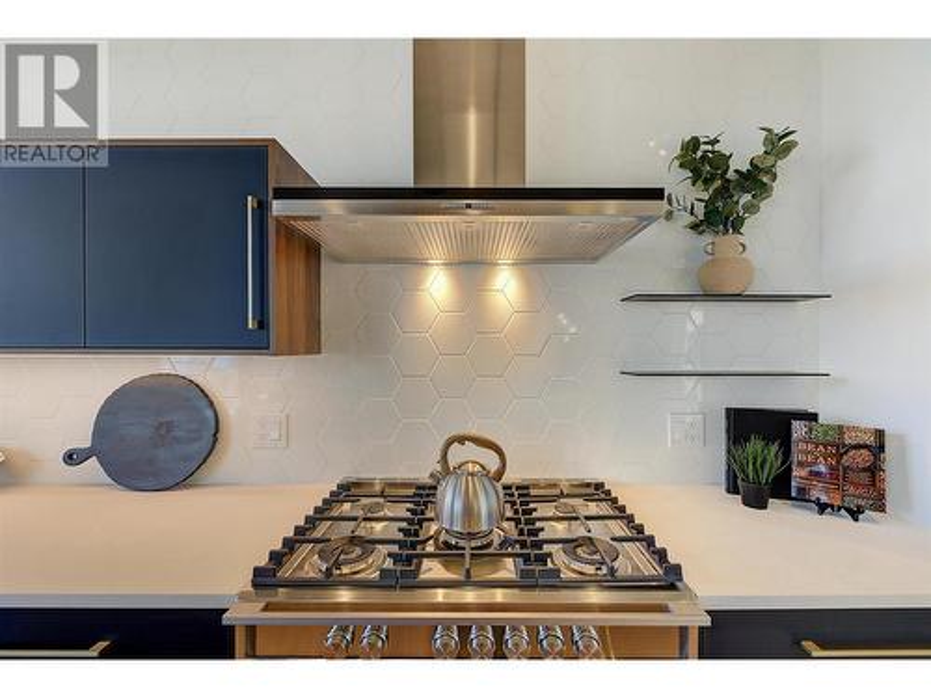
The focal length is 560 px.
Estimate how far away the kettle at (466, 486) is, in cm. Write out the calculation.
Opposite edges: (470, 433), (470, 539)
Physical span ≈ 24.5 cm
Apparent span = 539 - 433 = 106 px
Depth = focal length * physical span / apparent span = 560 * 24.5 / 106 = 129.4 cm
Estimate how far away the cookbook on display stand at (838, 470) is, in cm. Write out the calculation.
Opposite edges: (854, 424), (855, 520)
Physical span ≈ 26.8 cm
Apparent span = sqrt((855 - 854)^2 + (520 - 424)^2) = 96 px
Depth = focal length * physical span / apparent span = 560 * 26.8 / 96 = 156.3 cm
